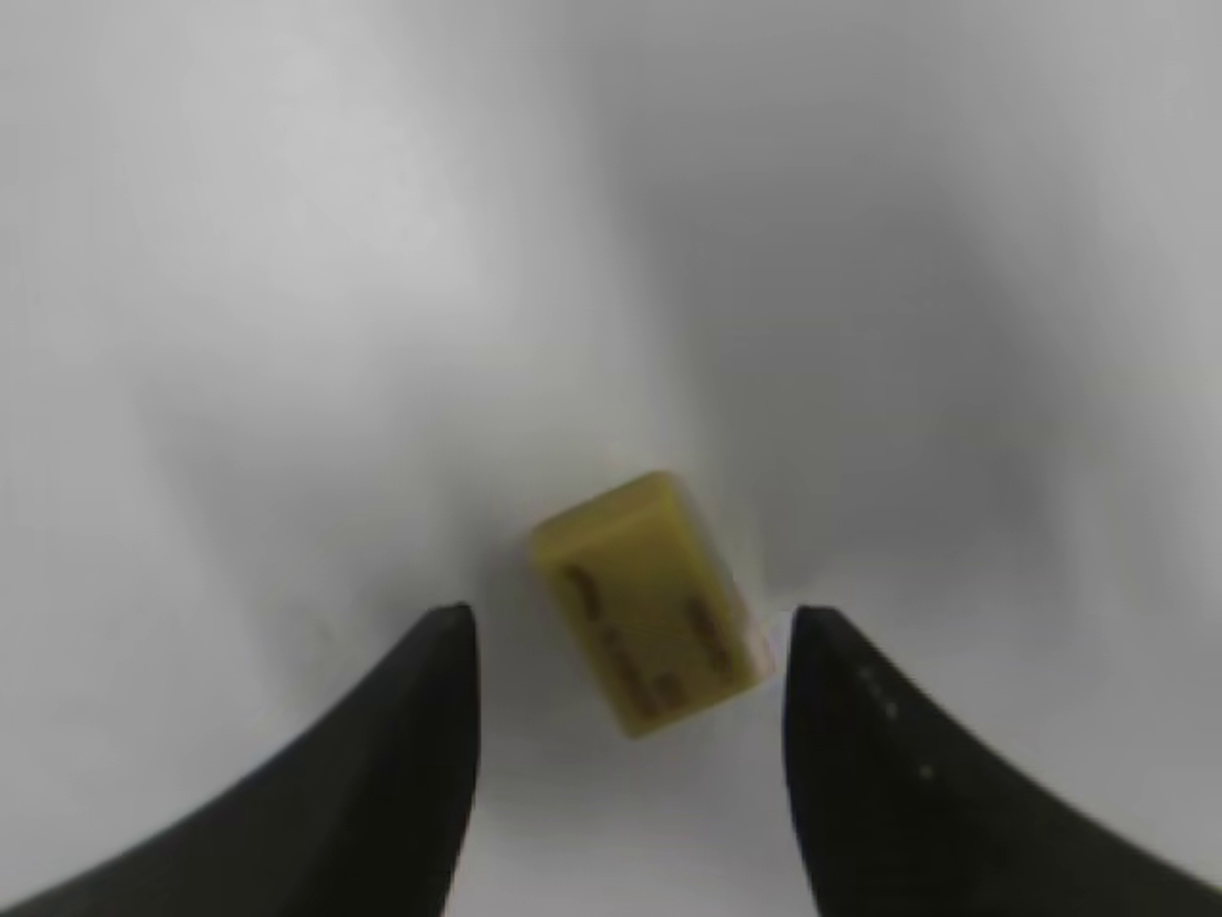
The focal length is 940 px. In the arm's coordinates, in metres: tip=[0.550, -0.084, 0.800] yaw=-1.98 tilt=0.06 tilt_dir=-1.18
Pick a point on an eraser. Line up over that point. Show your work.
Eraser: at (642, 591)
Where the gripper would land: (627, 649)
Offset right in the image ~ 0.002 m
Offset up in the image ~ 0.008 m
Image right, in the arm's axes = (cos(yaw), sin(yaw)) = (cos(-1.98), sin(-1.98)) = (-0.398, -0.917)
Image up, in the arm's axes = (-sin(yaw), cos(yaw)) = (0.917, -0.398)
Move = offset right * image right + offset up * image up = 0.002 * (-0.398, -0.917) + 0.008 * (0.917, -0.398) = (0.007, -0.005) m
Target = tip + move = (0.550, -0.084) + (0.007, -0.005) = (0.557, -0.089) m
Distance to move = sqrt(0.007**2 + (-0.005)**2) = 0.009 m
Lined up to begin with (within 0.02 m)? 0.009 < 0.02, so yes
